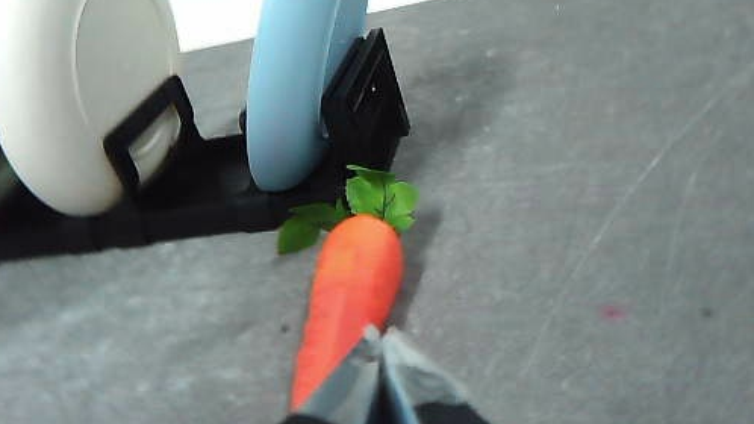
- On which side, left or right, of the fingers is the carrot located at [348, 289]?
= left
- Tell me the along-axis distance from the gripper's tips to the carrot located at [348, 289]. [centimeters] Just the number.
= 16.1
